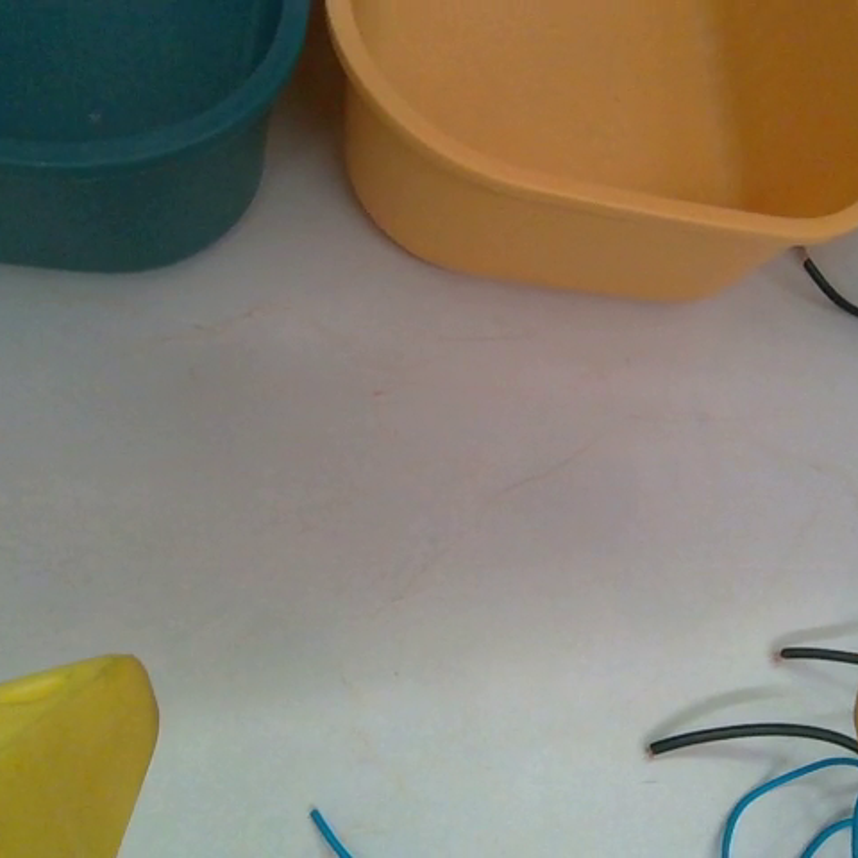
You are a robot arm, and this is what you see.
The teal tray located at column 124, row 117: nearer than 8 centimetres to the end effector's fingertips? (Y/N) N
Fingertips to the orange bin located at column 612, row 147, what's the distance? 21.2 centimetres
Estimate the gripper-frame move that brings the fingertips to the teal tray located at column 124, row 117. 10.9 centimetres left / 6.6 centimetres up / 15.1 centimetres forward
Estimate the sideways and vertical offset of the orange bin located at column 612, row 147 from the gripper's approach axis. 4.0 centimetres right / 5.4 centimetres up
